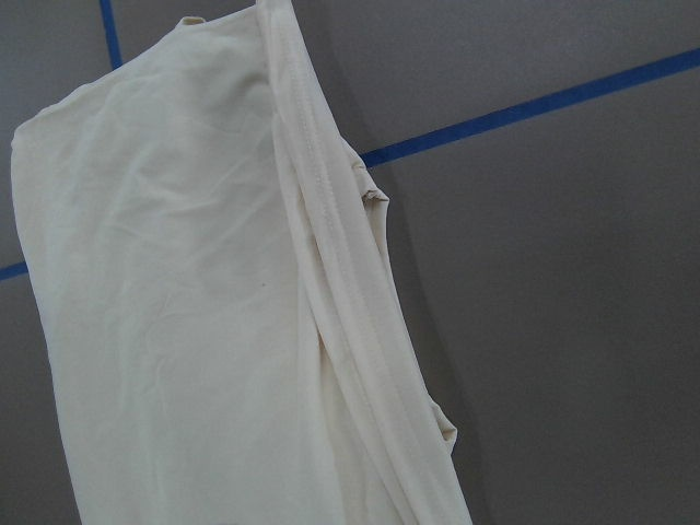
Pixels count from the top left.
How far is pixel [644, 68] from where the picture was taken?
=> Around 0.286 meters.
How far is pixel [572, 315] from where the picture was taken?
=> Around 0.292 meters.
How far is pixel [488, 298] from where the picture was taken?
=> Around 0.306 meters.
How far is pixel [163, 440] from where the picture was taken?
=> Around 0.365 meters.
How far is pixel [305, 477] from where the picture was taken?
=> Around 0.324 meters.
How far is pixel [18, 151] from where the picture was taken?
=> Around 0.403 meters.
